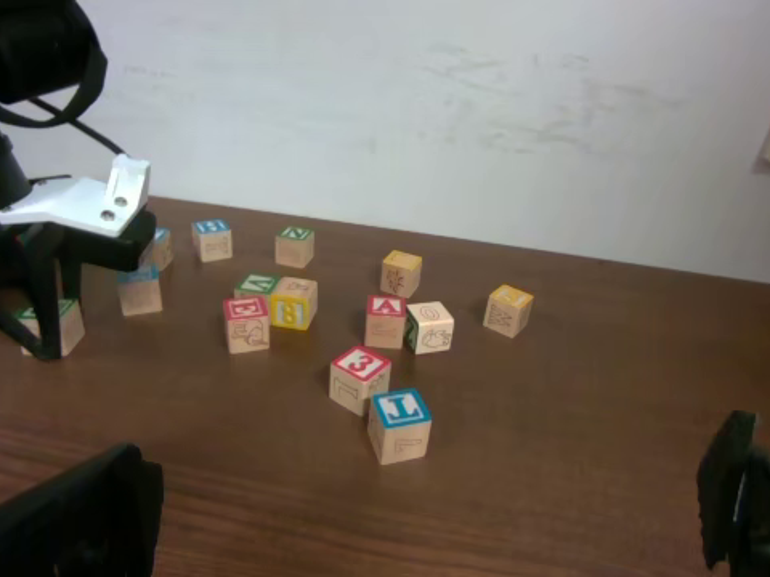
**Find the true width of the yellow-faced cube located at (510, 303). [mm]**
It measures about 38 mm.

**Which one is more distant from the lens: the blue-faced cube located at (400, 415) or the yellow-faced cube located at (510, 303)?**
My answer is the yellow-faced cube.

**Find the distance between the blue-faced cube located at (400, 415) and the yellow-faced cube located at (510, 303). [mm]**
Somewhere around 176 mm.

